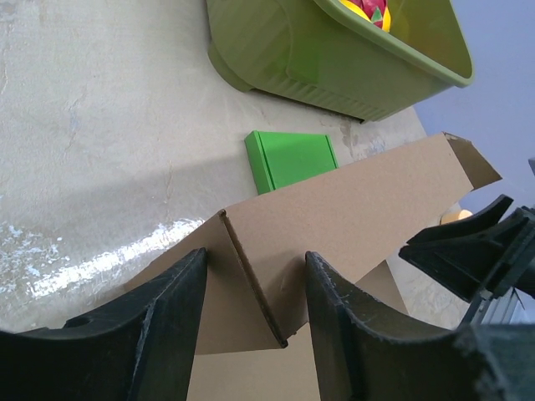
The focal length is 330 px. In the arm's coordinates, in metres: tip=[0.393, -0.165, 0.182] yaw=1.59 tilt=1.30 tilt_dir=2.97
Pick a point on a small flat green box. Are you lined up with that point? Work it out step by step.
Small flat green box: at (292, 159)
Spot straight below the gripper: (254, 256)
Offset right in the image ≈ 0.140 m
Offset up in the image ≈ 0.167 m
Image right, in the arm's axes = (cos(yaw), sin(yaw)) = (cos(1.59), sin(1.59)) = (-0.019, 1.000)
Image up, in the arm's axes = (-sin(yaw), cos(yaw)) = (-1.000, -0.019)
Move = offset right × image right + offset up × image up = 0.140 × (-0.019, 1.000) + 0.167 × (-1.000, -0.019) = (-0.170, 0.137) m
Goal = tip + move = (0.393, -0.165) + (-0.170, 0.137) = (0.223, -0.028) m
Distance to move = √((-0.170)² + 0.137²) = 0.218 m
Lined up (within 0.02 m)? 0.218 ≥ 0.02, so no
